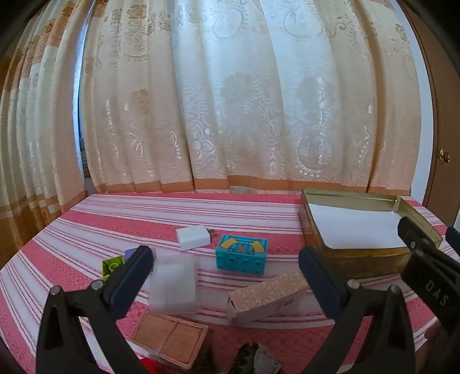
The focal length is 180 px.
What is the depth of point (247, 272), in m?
0.21
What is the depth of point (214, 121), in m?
0.38
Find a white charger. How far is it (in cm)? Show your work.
Pixel: (193, 236)
Edges: (177, 240), (210, 233)
Size in pixels = sqrt((210 - 177)**2 + (240 - 233)**2) = 34 px
True size ~ 5.1 cm
Distance from the camera = focal length * true size / size in pixels = 180 * 5.1 / 34 = 27.0 cm
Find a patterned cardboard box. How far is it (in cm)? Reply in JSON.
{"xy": [266, 298], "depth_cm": 13.3}
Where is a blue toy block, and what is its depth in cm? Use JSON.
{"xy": [242, 255], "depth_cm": 20.2}
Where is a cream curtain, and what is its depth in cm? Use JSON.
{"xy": [230, 101], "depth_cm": 38.1}
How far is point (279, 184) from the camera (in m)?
0.43
